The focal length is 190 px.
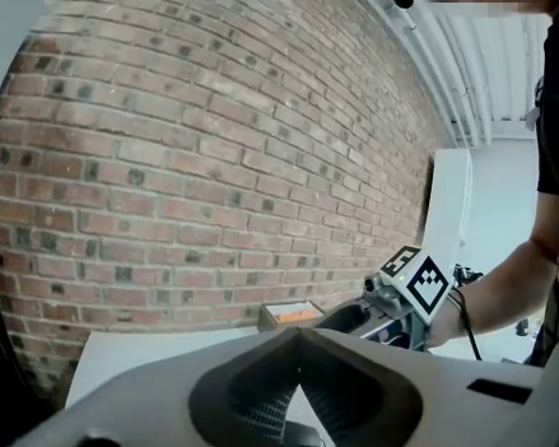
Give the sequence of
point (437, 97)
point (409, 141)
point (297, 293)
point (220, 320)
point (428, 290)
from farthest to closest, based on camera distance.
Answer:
1. point (437, 97)
2. point (409, 141)
3. point (297, 293)
4. point (220, 320)
5. point (428, 290)

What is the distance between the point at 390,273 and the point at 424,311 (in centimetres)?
6.2

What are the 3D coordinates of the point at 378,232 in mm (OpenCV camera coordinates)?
(546, 46, 976)

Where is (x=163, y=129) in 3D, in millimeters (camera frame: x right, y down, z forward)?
(-288, -234, 420)

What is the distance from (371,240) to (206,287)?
81.4 cm

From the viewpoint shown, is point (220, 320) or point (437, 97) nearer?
point (220, 320)

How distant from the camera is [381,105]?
2.828 feet

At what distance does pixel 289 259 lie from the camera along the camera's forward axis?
0.673 m

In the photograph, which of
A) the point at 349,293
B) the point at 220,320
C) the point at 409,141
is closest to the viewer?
the point at 220,320

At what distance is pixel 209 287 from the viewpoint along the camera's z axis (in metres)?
0.533

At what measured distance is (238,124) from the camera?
0.516 m

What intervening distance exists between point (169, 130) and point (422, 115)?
1681 millimetres

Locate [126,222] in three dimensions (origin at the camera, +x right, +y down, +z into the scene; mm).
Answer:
(-369, -7, 404)

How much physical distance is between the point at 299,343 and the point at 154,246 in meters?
0.483

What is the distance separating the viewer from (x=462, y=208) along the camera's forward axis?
1023 millimetres

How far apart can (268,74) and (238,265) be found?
610 millimetres

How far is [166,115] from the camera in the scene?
416 mm

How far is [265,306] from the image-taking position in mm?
583

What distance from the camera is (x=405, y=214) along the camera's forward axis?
3.761ft

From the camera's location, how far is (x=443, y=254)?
1.088 metres

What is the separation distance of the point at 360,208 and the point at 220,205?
0.638m

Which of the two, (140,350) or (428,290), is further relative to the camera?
(140,350)

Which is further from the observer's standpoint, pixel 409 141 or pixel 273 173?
pixel 409 141
